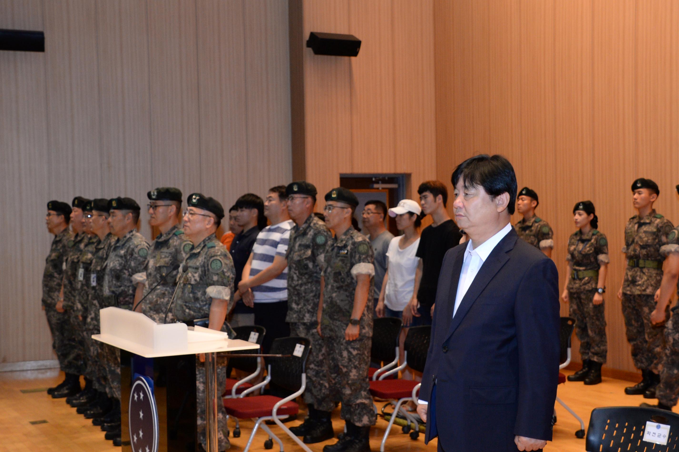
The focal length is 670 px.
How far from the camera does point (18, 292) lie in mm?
7918

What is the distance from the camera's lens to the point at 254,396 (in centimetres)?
432

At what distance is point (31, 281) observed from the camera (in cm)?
798

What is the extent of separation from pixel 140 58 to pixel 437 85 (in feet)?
13.3

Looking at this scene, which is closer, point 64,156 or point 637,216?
point 637,216

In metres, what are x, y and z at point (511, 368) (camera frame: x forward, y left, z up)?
(2.01, -0.51, -0.43)

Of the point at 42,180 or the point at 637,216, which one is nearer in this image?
the point at 637,216

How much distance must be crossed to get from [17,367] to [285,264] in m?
4.45

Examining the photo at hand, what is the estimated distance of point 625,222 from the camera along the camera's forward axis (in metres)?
6.73

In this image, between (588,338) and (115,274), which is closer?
(115,274)

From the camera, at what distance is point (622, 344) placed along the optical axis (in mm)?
6750

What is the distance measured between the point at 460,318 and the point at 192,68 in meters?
7.53

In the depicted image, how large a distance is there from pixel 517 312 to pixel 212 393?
1.50 meters

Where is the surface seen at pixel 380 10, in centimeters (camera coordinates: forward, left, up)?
(917, -56, 294)

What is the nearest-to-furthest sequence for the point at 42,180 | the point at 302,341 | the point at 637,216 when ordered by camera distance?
the point at 302,341, the point at 637,216, the point at 42,180

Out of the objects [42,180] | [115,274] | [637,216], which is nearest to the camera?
[115,274]

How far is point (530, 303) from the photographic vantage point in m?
1.97

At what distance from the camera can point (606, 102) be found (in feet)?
22.9

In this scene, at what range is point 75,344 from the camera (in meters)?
6.46

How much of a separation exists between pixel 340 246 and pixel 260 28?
216 inches

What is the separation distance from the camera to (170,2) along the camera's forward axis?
8.72 meters

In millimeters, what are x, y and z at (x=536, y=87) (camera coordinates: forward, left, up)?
(7830, -2291, 1613)

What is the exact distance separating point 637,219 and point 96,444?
16.1 feet
